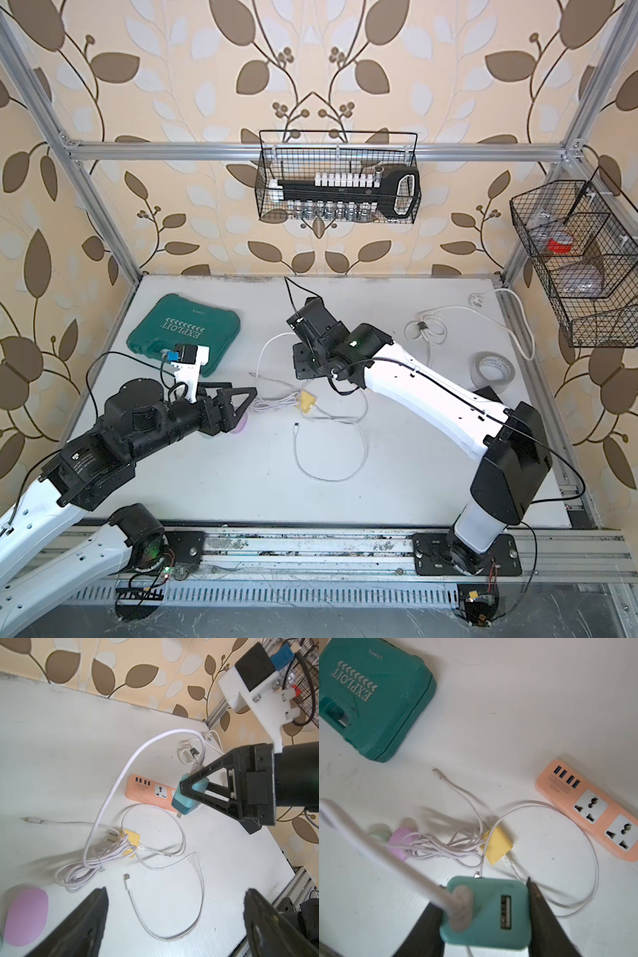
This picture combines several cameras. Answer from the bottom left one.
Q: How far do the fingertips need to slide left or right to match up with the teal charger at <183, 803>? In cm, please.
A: right: 1.0 centimeters
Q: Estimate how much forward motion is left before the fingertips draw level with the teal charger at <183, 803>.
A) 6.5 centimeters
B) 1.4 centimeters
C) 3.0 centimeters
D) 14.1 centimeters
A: D) 14.1 centimeters
